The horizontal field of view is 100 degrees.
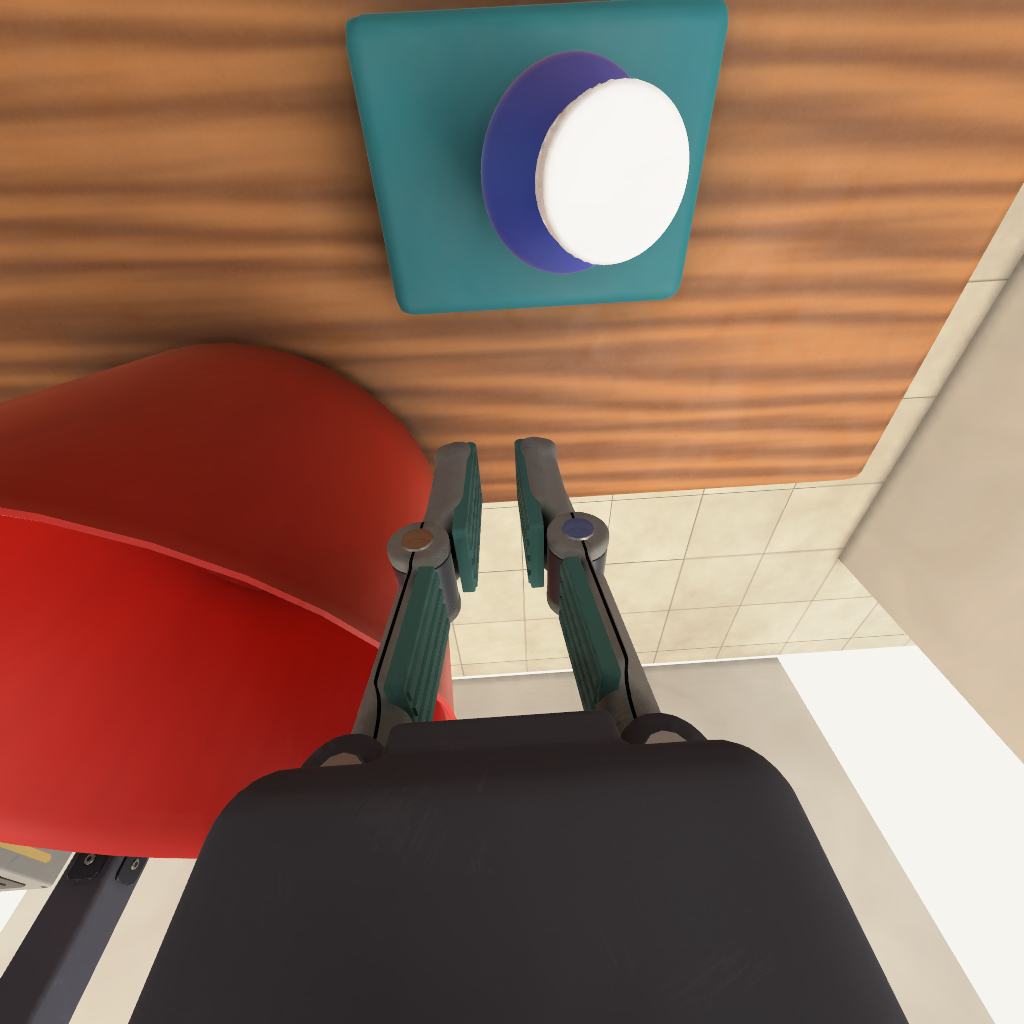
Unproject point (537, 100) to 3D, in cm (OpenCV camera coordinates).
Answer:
(0.6, -9.3, 9.6)

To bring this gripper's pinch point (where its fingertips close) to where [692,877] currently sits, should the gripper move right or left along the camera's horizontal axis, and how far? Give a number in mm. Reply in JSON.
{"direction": "right", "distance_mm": 22}

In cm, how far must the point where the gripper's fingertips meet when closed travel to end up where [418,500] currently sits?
12.2

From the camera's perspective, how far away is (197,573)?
362 millimetres

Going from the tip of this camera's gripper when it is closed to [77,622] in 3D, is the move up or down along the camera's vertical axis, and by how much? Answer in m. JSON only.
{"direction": "down", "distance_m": 0.079}

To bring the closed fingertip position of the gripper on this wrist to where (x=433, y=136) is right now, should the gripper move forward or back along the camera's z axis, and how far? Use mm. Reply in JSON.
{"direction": "forward", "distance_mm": 31}

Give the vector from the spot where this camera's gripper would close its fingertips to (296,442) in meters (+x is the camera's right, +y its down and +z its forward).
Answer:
(-0.089, -0.025, 0.049)

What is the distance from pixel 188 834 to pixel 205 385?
0.920ft

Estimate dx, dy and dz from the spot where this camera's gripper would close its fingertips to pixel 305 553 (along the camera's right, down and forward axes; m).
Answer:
(-0.065, 0.019, 0.007)

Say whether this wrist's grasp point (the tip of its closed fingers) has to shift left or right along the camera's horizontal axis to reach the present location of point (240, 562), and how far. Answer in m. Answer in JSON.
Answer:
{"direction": "left", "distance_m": 0.073}

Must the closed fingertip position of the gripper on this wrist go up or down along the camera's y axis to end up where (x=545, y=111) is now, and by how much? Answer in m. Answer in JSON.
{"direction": "up", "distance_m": 0.082}

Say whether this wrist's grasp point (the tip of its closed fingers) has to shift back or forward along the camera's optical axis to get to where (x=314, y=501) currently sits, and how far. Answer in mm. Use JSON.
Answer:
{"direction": "forward", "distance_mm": 29}

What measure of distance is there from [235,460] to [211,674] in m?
0.263

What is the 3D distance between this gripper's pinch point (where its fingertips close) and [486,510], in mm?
1269

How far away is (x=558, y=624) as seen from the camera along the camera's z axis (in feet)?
5.927

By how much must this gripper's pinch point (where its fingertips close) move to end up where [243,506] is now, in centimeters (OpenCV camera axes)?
(-8.4, 0.3, 0.4)

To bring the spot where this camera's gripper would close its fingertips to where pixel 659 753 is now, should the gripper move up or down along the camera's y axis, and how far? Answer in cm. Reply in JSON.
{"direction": "down", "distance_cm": 3.5}

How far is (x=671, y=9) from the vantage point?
0.492 ft

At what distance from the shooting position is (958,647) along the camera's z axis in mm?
1206

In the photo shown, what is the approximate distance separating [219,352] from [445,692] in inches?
8.53
